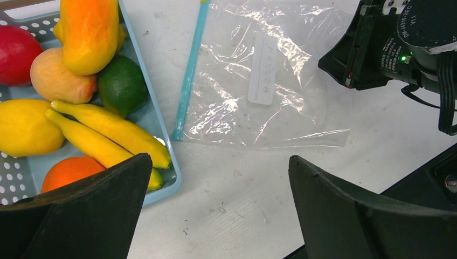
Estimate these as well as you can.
> The orange at (75,168) to the right of fingertips?
no
> So if the arm pushes the gripper 2 inches forward, do the fingertips end up past the basket at (22,170) or not?
no
> Keeping the gripper fixed, does the basket at (22,170) need to slide rightward to come in line with it?
yes
> For moving the orange at (75,168) to the food at (59,86), state the direction in the image: up or down.
up
